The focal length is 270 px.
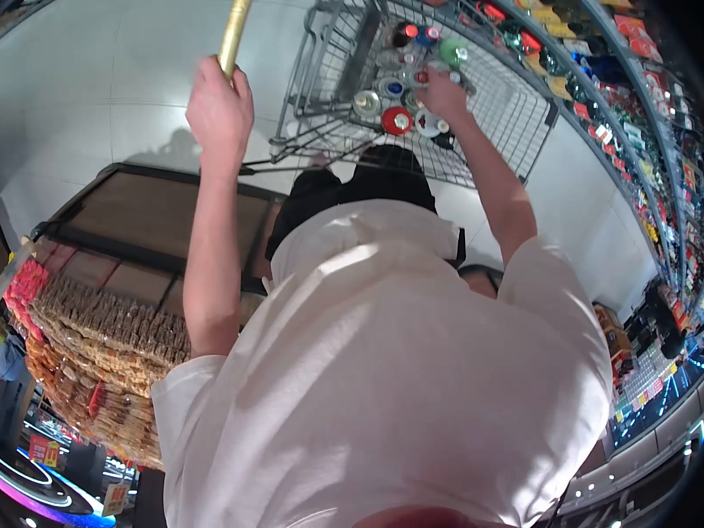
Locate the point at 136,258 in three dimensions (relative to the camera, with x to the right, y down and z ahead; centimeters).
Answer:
(-82.3, -2.4, 79.6)

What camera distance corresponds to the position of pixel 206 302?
0.31 metres

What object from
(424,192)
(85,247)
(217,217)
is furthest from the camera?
(85,247)

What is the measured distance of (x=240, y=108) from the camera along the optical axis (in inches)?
11.45

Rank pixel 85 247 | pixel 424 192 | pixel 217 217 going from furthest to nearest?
1. pixel 85 247
2. pixel 424 192
3. pixel 217 217

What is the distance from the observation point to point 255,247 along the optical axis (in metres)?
1.00

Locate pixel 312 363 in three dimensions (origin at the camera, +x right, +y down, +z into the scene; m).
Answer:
(-0.035, 0.092, 0.235)

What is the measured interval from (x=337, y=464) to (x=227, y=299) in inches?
10.15

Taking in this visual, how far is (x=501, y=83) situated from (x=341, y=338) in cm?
98.1

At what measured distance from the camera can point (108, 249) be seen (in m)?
0.75

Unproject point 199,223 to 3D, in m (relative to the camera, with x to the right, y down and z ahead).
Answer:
(-0.196, -0.054, 0.308)

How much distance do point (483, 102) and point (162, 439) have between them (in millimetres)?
1182

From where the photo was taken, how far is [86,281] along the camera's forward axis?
594 mm

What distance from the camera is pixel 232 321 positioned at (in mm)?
332

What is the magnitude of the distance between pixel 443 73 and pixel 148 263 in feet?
3.67

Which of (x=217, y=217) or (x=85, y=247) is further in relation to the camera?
(x=85, y=247)

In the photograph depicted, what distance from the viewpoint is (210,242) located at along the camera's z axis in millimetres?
308

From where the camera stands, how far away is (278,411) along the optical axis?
20.4cm

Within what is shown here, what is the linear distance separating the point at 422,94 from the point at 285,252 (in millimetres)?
452

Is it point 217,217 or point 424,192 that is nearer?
point 217,217

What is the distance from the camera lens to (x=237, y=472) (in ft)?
0.53

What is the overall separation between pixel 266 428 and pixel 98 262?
1.02 metres
